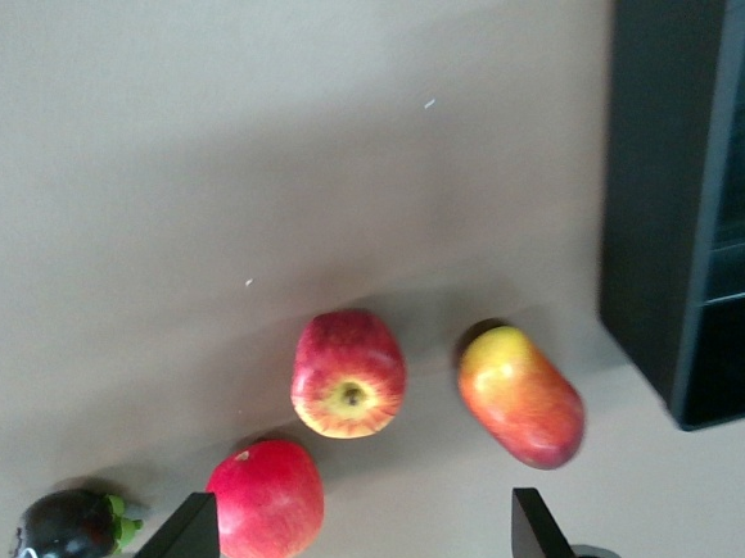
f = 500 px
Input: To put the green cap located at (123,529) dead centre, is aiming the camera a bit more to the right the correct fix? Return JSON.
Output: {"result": "no"}
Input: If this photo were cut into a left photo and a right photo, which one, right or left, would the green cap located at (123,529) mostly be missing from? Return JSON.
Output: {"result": "right"}
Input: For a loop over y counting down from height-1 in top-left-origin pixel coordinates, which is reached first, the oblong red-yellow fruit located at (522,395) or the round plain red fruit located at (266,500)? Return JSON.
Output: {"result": "the round plain red fruit"}
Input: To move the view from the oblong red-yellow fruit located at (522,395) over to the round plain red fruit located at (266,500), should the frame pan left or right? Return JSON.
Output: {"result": "left"}
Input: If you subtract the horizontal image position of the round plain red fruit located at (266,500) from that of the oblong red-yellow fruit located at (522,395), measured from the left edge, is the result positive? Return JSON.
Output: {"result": "yes"}
